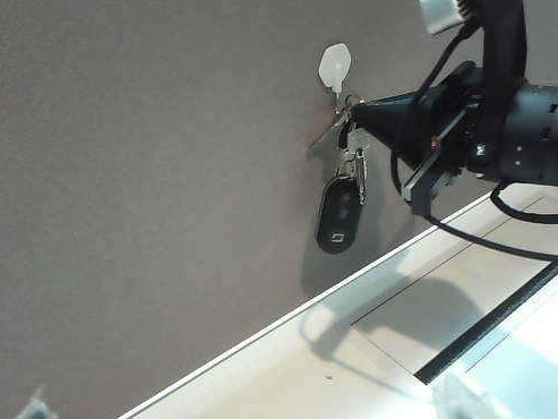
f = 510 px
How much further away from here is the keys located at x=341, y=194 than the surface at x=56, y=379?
About 8.9cm
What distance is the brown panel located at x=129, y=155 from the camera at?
About 30.7cm
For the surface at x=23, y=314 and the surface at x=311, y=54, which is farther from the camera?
The surface at x=311, y=54
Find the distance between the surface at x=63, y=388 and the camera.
About 35.3cm
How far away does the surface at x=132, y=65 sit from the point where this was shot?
About 28.5cm
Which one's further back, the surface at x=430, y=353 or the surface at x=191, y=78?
The surface at x=430, y=353
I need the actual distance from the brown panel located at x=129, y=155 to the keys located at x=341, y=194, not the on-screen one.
About 19.1cm
